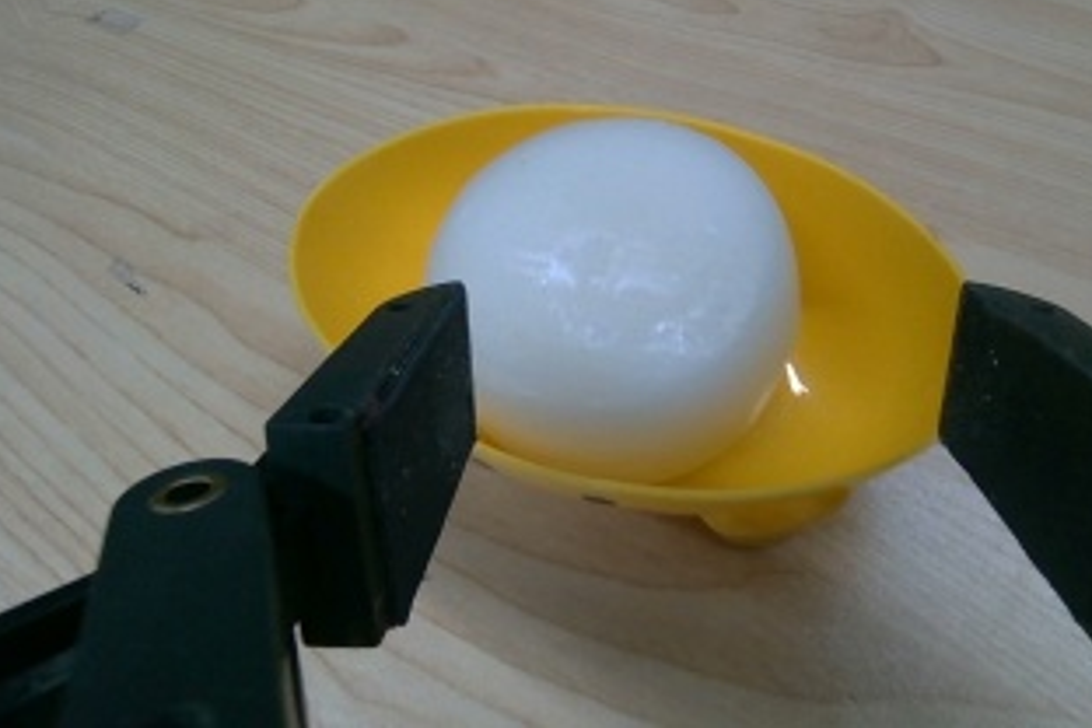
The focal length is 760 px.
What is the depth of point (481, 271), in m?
0.13
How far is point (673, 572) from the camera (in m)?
0.16
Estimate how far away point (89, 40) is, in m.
0.28
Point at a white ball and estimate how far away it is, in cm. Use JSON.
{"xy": [614, 246], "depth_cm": 12.8}
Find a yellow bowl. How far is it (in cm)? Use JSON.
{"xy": [852, 414], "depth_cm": 14.1}
